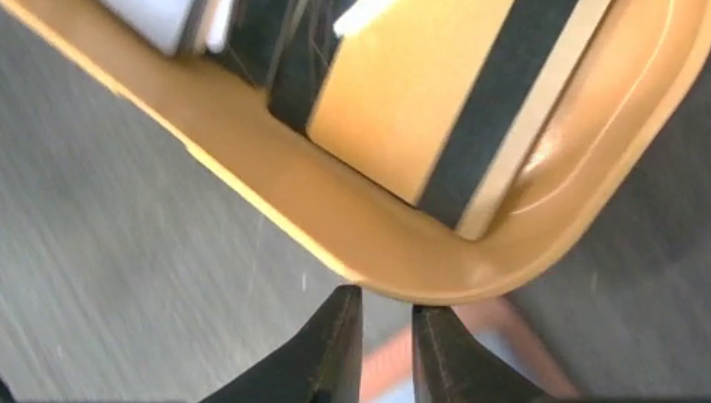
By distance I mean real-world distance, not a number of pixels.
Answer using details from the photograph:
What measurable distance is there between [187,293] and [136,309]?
0.090ft

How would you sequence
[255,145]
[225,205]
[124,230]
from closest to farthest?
[255,145], [225,205], [124,230]

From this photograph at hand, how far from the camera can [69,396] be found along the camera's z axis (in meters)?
0.27

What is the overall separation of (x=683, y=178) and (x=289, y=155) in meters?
0.09

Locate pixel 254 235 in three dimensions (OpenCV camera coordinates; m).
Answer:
(-0.031, 0.011, 0.203)

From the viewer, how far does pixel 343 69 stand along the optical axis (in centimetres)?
16.1

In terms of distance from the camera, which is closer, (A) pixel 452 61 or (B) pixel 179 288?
(A) pixel 452 61

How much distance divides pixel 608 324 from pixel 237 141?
0.10 metres

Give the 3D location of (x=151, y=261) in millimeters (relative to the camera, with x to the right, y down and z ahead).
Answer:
(-71, 21, 228)

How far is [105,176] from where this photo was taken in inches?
9.08

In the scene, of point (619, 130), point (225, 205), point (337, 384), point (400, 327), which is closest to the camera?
point (337, 384)

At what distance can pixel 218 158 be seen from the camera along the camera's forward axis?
147mm

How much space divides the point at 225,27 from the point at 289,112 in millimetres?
28

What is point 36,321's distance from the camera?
0.885 ft

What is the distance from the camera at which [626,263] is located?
14.8cm

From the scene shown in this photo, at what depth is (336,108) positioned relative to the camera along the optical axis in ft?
0.54

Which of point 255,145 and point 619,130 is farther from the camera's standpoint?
point 255,145

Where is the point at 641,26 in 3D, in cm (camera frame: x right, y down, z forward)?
(6.0, -3.7, 13.2)

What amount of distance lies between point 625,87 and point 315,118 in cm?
7.5

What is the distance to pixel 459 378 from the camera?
8.8 centimetres

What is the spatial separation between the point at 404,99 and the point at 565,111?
0.04m

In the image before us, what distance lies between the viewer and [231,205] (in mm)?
205

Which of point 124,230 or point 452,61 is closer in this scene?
point 452,61
